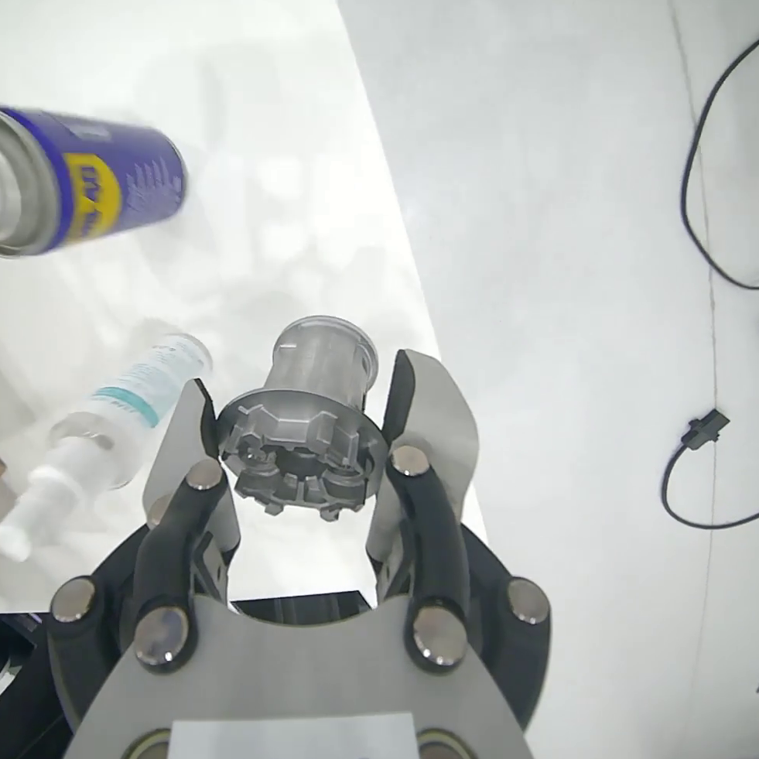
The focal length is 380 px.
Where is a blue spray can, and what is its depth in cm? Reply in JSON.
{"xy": [22, 180], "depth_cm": 10.0}
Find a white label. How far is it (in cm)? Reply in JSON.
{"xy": [355, 742], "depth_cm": 4.7}
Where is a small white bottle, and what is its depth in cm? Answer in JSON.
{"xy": [97, 453], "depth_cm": 14.9}
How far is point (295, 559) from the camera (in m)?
0.318
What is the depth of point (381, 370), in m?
0.227
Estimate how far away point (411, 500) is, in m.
0.077
